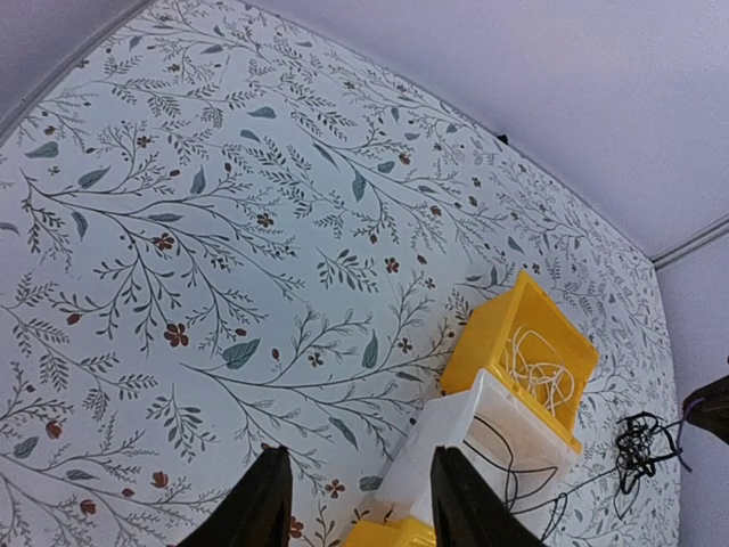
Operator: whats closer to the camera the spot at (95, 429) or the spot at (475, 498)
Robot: the spot at (475, 498)
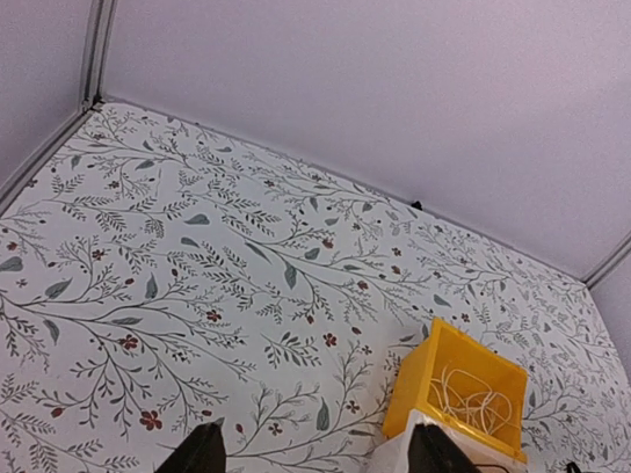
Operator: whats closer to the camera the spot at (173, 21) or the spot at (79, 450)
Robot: the spot at (79, 450)
